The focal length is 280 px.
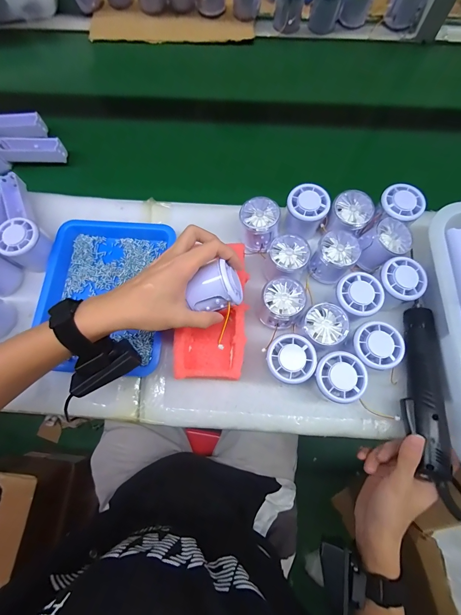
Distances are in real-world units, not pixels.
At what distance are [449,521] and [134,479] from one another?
2.001ft

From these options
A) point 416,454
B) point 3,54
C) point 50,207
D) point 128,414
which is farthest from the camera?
point 3,54

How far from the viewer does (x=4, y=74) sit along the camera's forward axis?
2.385 feet

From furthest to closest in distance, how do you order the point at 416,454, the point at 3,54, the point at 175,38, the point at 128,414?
the point at 3,54, the point at 175,38, the point at 128,414, the point at 416,454

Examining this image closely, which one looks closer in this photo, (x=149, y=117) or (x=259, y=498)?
(x=259, y=498)

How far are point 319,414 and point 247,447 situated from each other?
0.213 m

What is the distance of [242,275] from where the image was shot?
371 mm

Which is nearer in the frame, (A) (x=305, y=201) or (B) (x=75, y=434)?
(A) (x=305, y=201)

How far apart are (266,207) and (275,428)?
29.6cm

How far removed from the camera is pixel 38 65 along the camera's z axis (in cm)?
69.7

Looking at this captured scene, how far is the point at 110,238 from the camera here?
43.9cm

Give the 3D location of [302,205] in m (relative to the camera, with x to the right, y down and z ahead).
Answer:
(0.098, -0.139, 0.388)

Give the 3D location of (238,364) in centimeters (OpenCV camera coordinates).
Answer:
(1.0, 7.0, 34.3)

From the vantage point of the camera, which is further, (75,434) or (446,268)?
(75,434)

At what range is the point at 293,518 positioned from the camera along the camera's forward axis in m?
0.505

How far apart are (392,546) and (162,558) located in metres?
0.244

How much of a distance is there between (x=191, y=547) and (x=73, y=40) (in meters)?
0.959

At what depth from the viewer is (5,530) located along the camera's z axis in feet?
2.100

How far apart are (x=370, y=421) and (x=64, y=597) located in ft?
1.154

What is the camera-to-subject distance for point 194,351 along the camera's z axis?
0.377 meters

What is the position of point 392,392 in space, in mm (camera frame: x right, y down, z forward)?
(210, 110, 367)

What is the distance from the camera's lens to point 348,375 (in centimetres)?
32.4

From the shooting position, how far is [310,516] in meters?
0.934
